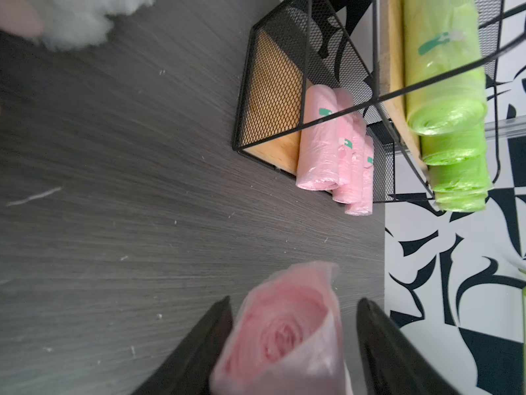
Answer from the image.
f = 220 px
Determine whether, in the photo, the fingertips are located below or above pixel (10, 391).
Above
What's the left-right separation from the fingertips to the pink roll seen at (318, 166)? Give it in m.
0.037 meters to the right
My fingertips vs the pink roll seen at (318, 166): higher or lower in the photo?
Lower
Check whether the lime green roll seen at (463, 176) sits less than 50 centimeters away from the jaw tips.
Yes
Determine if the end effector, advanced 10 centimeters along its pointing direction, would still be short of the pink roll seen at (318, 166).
Yes
